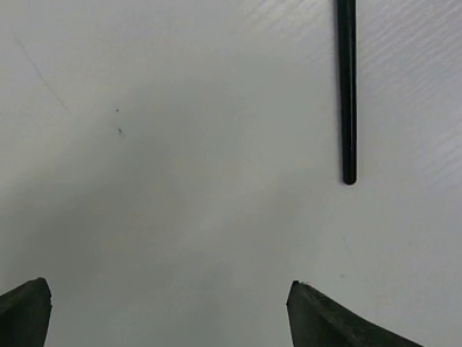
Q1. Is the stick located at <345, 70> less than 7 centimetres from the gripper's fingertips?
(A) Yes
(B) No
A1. B

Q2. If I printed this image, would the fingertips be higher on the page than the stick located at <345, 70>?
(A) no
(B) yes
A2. A

